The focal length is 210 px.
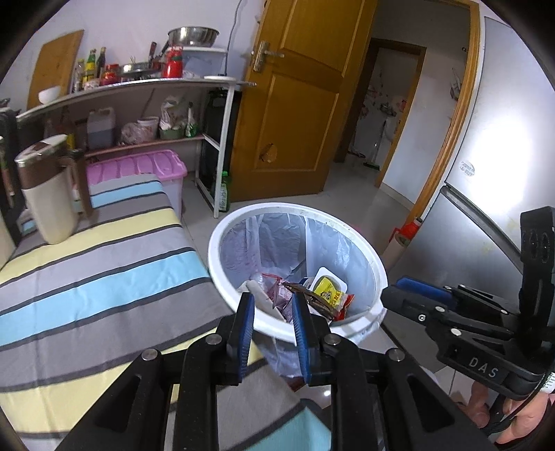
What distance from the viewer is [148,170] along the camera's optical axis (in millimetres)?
776

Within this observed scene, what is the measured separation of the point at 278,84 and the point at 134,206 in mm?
1048

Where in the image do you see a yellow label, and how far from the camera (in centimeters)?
(328, 286), 31.2 centimeters

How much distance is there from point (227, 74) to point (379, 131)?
9.751 ft

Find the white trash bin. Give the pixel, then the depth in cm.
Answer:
(376,260), 29.2 cm

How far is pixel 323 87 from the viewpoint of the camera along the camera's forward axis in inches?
41.24

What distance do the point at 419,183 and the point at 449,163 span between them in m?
1.31

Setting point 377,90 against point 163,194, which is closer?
point 163,194

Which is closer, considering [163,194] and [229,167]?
[163,194]

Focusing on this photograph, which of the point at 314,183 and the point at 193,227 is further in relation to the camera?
the point at 314,183

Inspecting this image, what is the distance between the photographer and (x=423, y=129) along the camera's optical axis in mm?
1639

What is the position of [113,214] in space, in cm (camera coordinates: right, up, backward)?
(-24.6, 4.2, -25.4)

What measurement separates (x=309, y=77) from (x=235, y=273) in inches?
48.14

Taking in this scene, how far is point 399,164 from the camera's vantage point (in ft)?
6.69

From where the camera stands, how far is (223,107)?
1.01 meters

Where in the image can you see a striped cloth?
[104, 278]

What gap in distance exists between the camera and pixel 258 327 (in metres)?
0.19

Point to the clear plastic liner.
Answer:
(278,236)

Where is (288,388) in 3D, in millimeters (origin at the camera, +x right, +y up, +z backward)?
(11, -122, -148)

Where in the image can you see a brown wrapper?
(312,298)

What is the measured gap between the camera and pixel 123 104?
76.3cm

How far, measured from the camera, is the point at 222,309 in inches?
7.60
